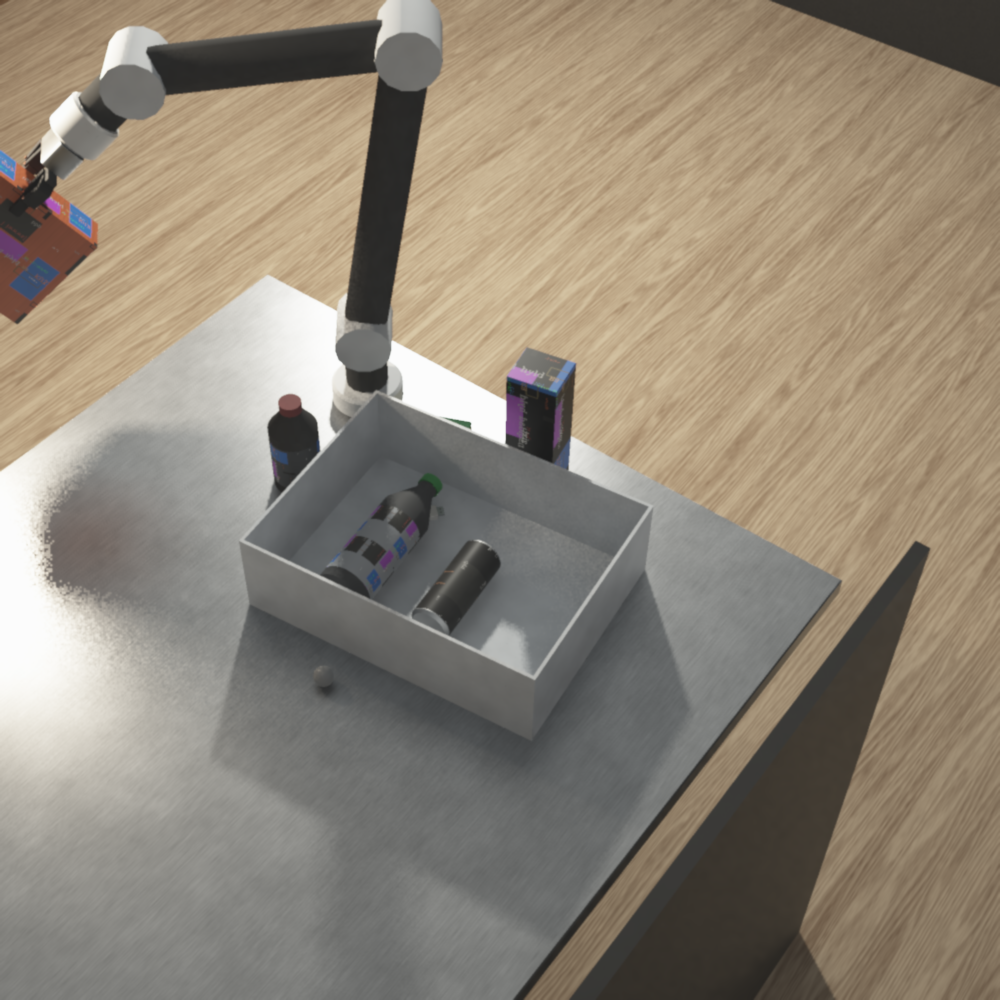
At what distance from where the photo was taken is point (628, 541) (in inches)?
71.92

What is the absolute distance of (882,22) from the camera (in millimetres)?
4388

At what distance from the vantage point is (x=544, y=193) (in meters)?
3.92

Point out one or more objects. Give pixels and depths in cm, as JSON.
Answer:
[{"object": "box", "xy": [540, 406], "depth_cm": 190.4}]

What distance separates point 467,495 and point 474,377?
1.45 meters

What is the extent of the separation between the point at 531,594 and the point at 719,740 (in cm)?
30.0

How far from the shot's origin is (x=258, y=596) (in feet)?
6.17

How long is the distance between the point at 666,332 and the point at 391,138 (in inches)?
71.97

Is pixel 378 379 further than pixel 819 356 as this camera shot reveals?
No

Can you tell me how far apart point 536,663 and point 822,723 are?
34.3cm

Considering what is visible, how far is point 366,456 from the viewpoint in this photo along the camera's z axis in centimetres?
203.8

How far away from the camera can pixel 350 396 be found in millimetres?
2109

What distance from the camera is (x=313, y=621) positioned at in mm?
1853

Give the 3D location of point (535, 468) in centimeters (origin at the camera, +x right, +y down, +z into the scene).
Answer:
(4.5, -4.0, 192.8)

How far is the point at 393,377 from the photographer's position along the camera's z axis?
2.14 m

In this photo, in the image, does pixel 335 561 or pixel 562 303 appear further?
pixel 562 303

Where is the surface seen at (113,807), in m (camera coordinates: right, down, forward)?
(-0.430, 0.342, 1.709)

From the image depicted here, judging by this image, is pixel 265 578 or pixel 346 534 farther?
pixel 346 534
